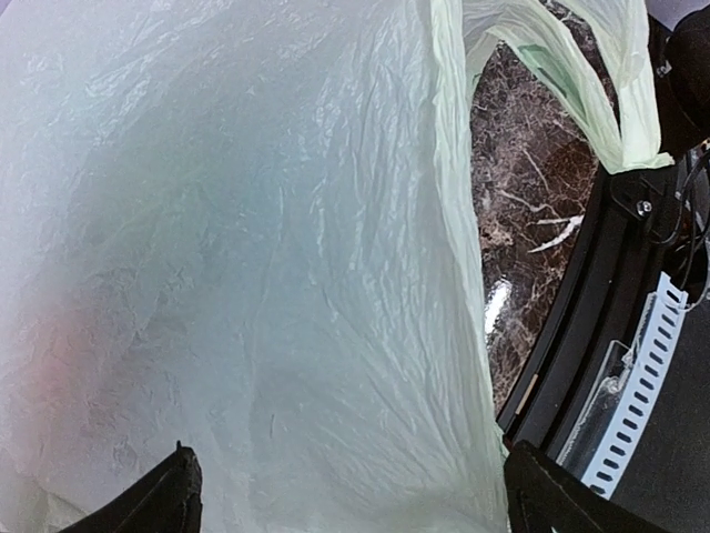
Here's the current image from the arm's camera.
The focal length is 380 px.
**Question:** What depth would a depth sensor at the camera report for the spot at x=640, y=220 (mm)? Leave out the unit.
**Answer:** 233

**Question:** What's the camera's distance to the table at x=521, y=211 (mm)? Leave out the unit.
**Answer:** 242

**Question:** which is nearer, the spot at x=589, y=234 or the spot at x=166, y=503
**Answer:** spot at x=166, y=503

**Question:** what is distance of the spot at x=526, y=409 to the camera
Use mm. Leave out the unit.
**Answer:** 218

**Question:** How far into the scene is the spot at x=669, y=170, counting from the camera (mm)? Leave out the unit.
**Answer:** 239

**Question:** Depth estimate for the spot at x=556, y=252, please. Use mm. Leave out the unit.
**Answer:** 236

